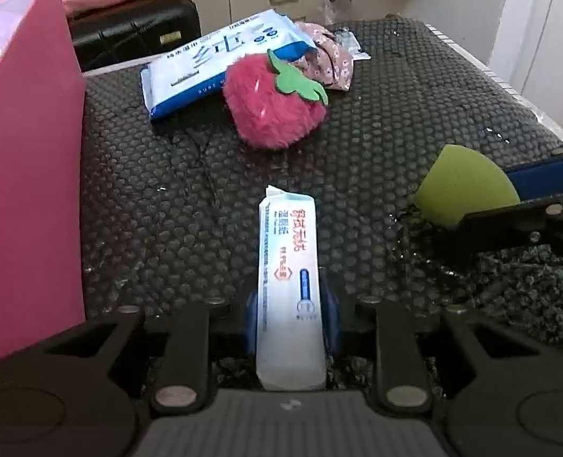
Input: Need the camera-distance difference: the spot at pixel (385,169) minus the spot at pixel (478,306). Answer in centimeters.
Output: 6 centimeters
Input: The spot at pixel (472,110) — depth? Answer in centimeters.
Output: 27 centimeters
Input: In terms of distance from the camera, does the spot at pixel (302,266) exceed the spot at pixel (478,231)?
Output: Nope
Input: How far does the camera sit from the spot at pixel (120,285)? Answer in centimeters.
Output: 18 centimeters
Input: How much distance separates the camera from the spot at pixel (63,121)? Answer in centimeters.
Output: 21 centimeters
